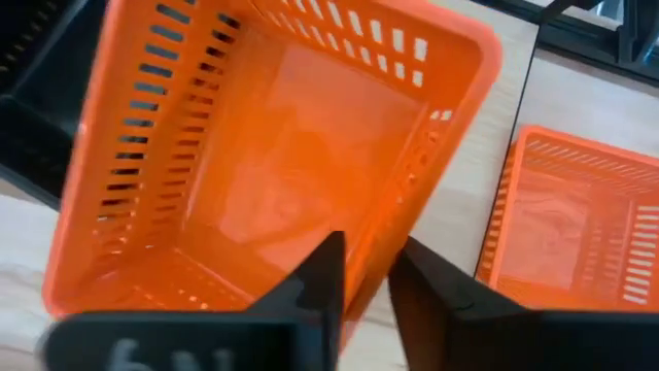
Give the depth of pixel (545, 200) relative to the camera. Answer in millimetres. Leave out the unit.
263

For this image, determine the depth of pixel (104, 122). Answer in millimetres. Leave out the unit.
110

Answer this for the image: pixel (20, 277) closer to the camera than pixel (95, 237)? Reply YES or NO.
NO.

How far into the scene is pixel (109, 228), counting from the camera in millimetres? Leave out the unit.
131

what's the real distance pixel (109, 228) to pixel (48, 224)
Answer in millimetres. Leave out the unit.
156

